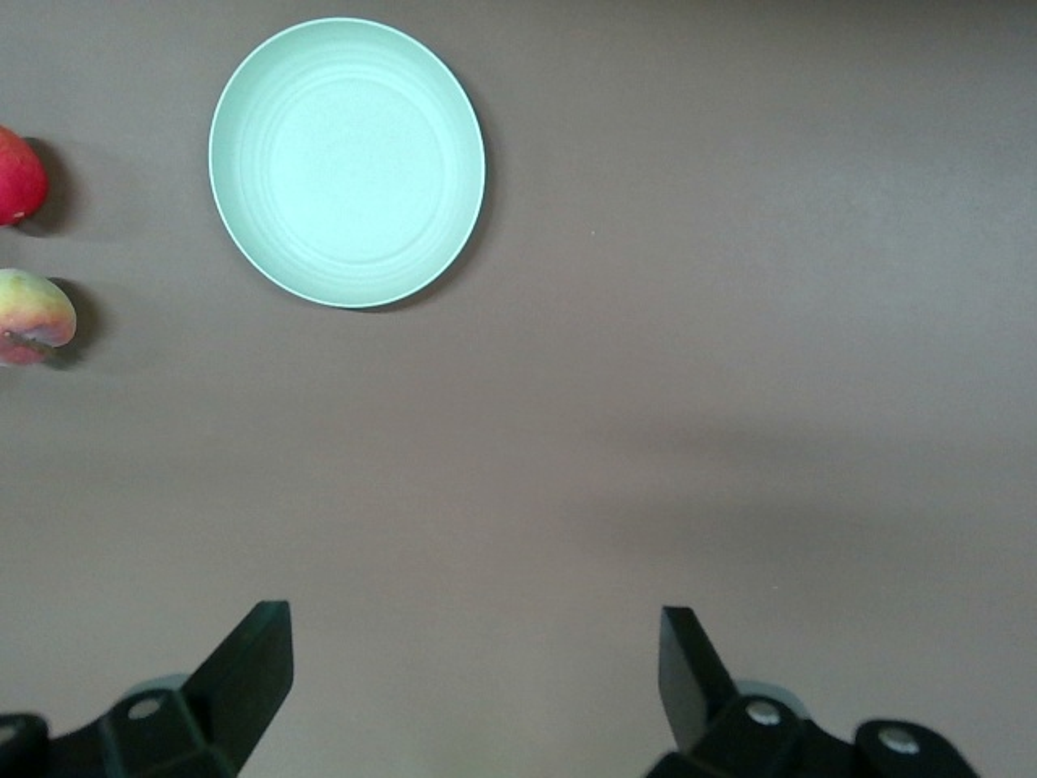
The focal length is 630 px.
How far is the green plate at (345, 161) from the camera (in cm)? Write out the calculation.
True size ≈ 23.2 cm
Edges: (208, 163), (485, 163)
Size in pixels = 485 - 208 = 277 px
Depth = focal length * true size / size in pixels = 630 * 23.2 / 277 = 52.8 cm
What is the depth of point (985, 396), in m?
0.568
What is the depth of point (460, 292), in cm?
55.4
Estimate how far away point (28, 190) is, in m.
0.502
